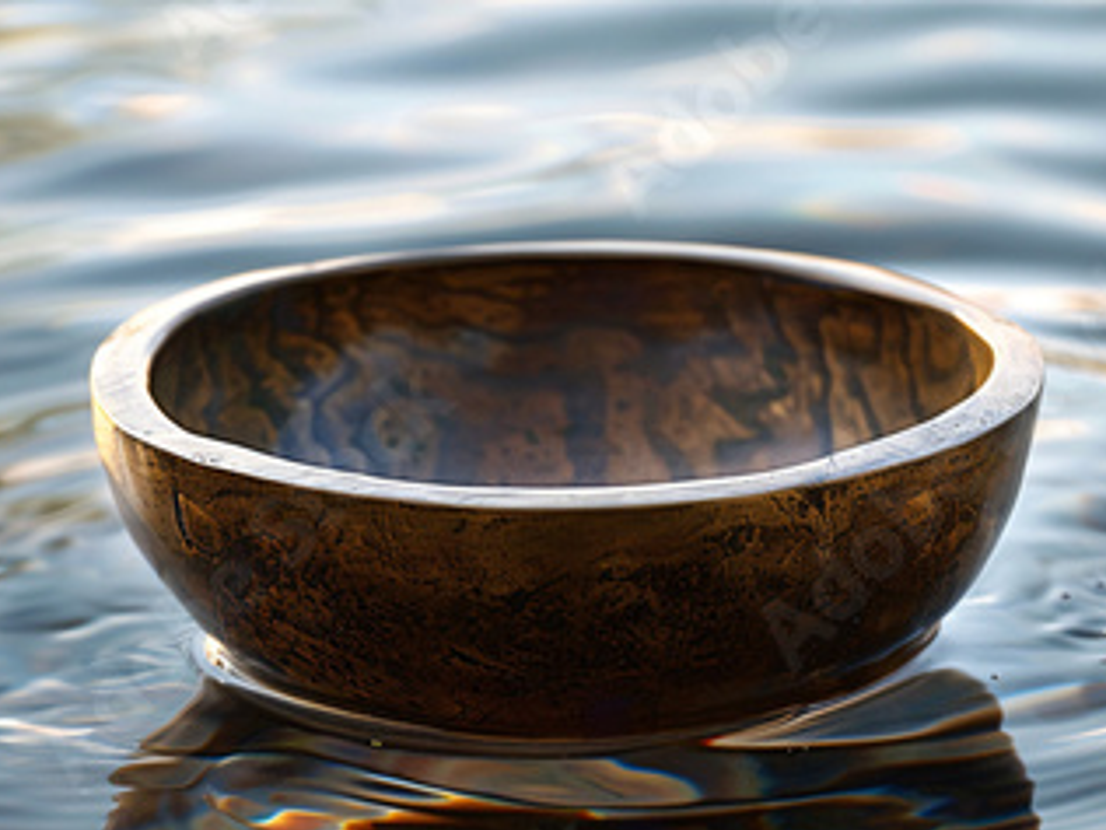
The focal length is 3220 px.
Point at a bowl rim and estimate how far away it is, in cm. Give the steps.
Location: (848, 464)
Edges: (92, 386), (1037, 379)
Apparent span = sqrt((1037 - 92)^2 + (386 - 379)^2) = 945 px
True span: about 16.2 cm
Distance from the camera = focal length * true span / apparent span = 3220 * 16.2 / 945 = 55.2 cm
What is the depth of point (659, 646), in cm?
51.4
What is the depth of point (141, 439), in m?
0.535
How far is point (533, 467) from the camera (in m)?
0.656
